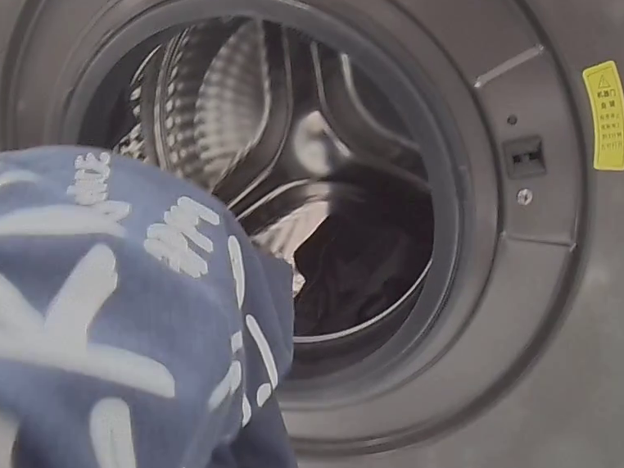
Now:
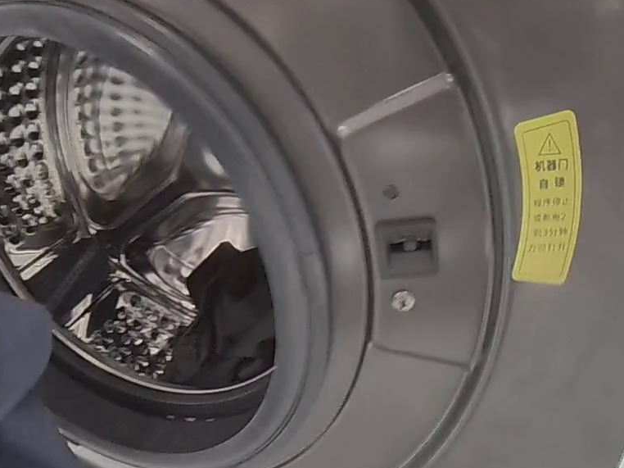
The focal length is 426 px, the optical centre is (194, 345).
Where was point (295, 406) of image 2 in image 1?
[444, 300]
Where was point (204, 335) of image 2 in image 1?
[319, 295]
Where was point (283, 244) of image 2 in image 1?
[444, 159]
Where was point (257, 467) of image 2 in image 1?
[404, 372]
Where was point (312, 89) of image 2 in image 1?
[459, 57]
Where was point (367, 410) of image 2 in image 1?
[500, 294]
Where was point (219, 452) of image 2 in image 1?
[368, 365]
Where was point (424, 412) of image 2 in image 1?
[543, 287]
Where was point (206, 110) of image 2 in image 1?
[389, 71]
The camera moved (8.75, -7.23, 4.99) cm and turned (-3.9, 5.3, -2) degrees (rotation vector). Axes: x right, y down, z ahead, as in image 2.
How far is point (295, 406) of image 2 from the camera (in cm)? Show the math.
Match in image 1: (444, 300)
Lens distortion: too large to triangulate
Depth ≈ 21.2 cm
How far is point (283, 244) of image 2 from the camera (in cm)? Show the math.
Match in image 1: (444, 159)
Lens distortion: too large to triangulate
Depth ≈ 15.9 cm
